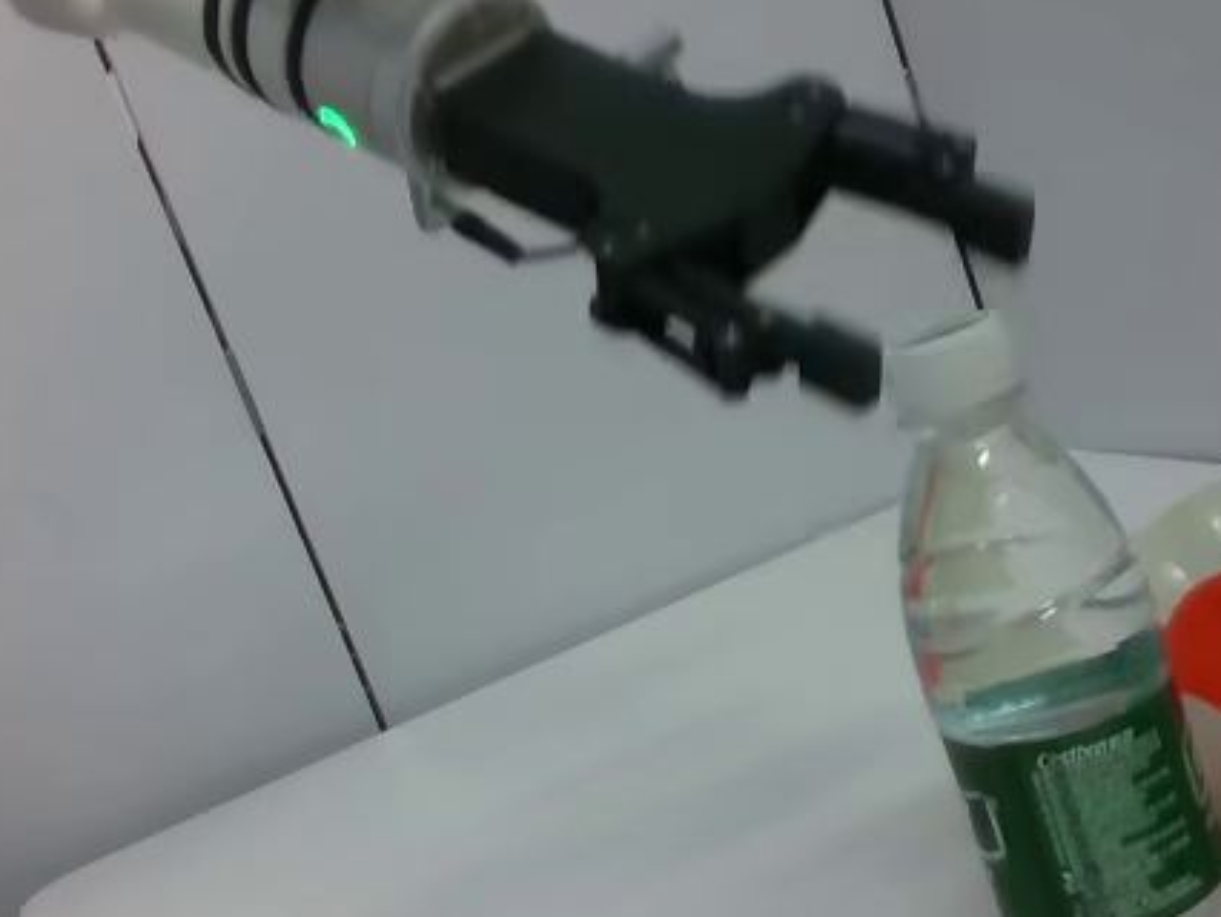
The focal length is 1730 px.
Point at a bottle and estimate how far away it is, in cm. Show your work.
Position in the image: (1027, 600)
Opposite edges: (935, 714), (1161, 641)
Size in the image = √((1161 − 935)² + (714 − 641)²) = 237 px
Physical size ≈ 5.7 cm
Depth = focal length × physical size ÷ size in the image = 1730 × 5.7 ÷ 237 = 41.6 cm
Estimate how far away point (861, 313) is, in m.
0.98
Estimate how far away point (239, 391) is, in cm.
87.9
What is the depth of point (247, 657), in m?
0.90
